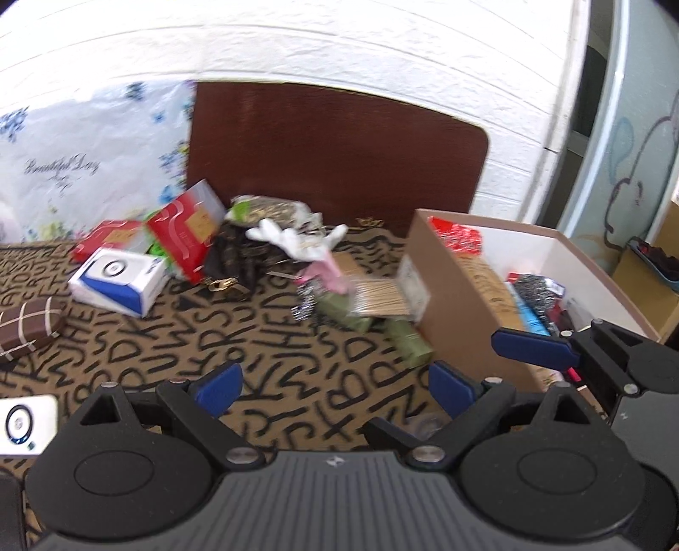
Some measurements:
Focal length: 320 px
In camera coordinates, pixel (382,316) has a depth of 341 mm.
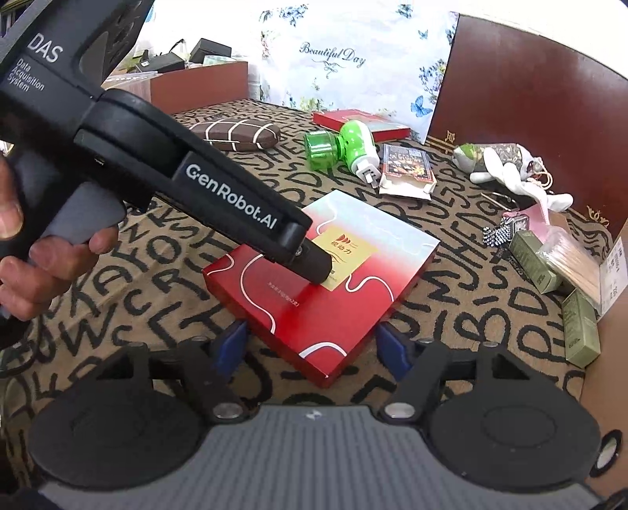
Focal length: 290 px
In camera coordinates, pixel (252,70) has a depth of 651 mm.
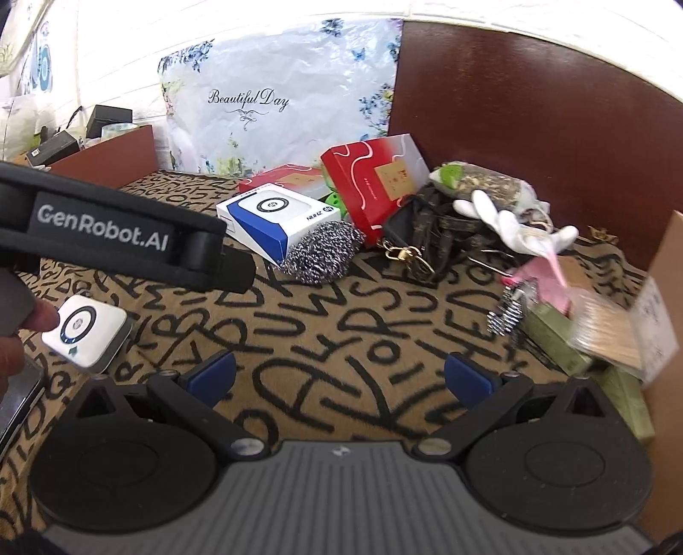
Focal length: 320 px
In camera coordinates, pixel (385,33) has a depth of 296 mm.
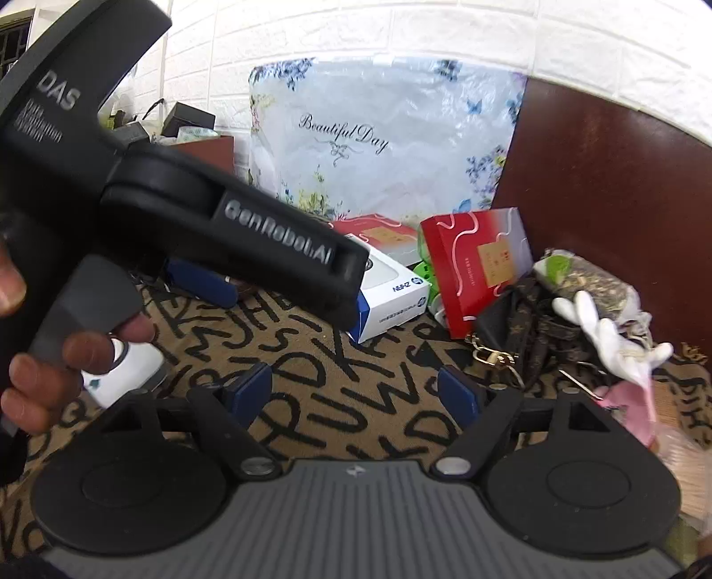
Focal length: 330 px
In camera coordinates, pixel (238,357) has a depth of 229 mm.
